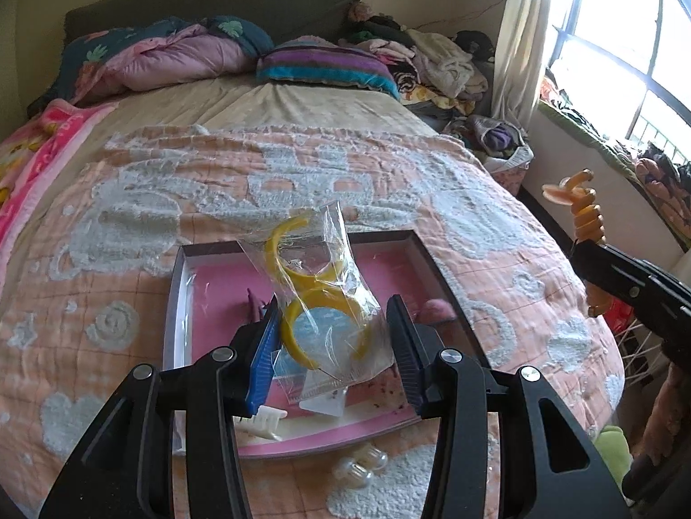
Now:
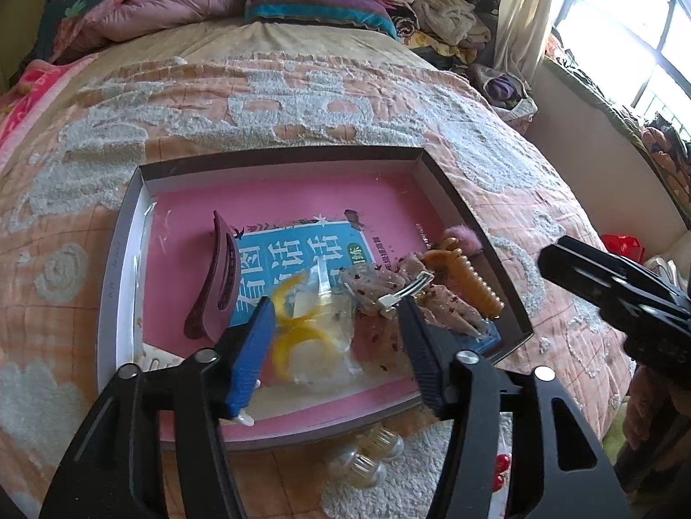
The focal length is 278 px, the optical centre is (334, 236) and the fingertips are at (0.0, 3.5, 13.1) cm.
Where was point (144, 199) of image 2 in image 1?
[185, 271]
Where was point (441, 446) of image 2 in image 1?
[420, 465]
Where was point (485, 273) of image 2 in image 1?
[457, 334]
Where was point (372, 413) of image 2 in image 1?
[365, 436]
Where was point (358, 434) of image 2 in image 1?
[354, 450]
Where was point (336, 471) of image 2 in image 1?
[338, 475]
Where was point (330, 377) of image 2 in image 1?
[335, 411]
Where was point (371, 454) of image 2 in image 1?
[364, 465]
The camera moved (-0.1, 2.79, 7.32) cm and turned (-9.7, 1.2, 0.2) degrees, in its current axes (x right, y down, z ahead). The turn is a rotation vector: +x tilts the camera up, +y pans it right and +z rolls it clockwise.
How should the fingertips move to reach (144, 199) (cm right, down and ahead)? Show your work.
Same point in image 1: (185, 271)
Lens distortion: too large to triangulate
Depth by eye ~ 21.0 cm
Right of the camera ~ -17.5 cm
Down from the camera ~ -3.4 cm
From the fingertips = (right, down, depth) - fingertips = (-17.5, -3.4, 21.0) - (0.0, 3.5, 13.1) = (-17.5, -6.9, 7.9) cm
Would closing now pinch that exact spot? no
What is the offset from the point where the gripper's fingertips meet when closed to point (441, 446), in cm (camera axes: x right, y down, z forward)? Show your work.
Same point in image 1: (420, 465)
Lens distortion: too large to triangulate
Depth by eye ~ 14.8 cm
Right of the camera ~ 7.8 cm
Down from the camera ~ 15.4 cm
From the fingertips = (right, down, depth) - fingertips = (7.8, 15.4, 14.8) - (0.0, 3.5, 13.1) = (7.8, 11.9, 1.7) cm
Would closing now pinch that exact spot? no
